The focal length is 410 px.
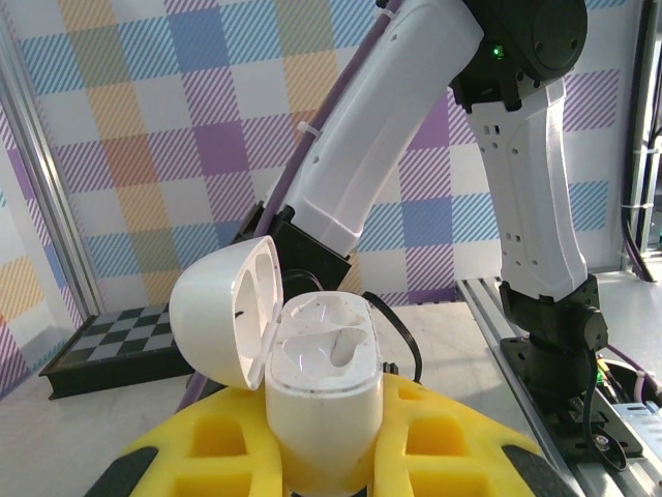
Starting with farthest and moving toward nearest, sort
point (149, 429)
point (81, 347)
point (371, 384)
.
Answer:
point (81, 347)
point (149, 429)
point (371, 384)

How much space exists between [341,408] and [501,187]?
346mm

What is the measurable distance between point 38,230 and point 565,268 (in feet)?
2.749

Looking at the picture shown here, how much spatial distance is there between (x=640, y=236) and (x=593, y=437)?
0.460m

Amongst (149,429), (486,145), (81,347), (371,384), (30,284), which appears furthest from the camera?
(30,284)

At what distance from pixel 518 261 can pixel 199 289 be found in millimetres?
381

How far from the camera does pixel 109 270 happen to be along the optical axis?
2.688ft

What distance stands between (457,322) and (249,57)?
0.543m

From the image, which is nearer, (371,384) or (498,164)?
(371,384)

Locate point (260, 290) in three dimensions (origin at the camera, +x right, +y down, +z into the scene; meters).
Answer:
(-0.014, 0.009, 0.086)

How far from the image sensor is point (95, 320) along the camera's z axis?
2.329 feet

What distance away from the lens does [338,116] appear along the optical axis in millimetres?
257

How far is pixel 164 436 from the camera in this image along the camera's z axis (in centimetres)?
6.3

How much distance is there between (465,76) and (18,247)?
75.5 centimetres

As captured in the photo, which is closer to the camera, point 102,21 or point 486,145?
point 486,145

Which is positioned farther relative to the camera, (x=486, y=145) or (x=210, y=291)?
(x=486, y=145)

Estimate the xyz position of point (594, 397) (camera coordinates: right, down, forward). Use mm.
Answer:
(291, 159, 435)

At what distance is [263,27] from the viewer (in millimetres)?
650

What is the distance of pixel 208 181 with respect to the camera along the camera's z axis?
2.438ft

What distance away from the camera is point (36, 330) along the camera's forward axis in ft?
2.339

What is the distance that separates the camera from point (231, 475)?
5.5cm

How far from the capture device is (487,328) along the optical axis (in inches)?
23.61

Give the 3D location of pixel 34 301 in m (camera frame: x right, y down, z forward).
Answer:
(-0.517, 0.093, 0.716)
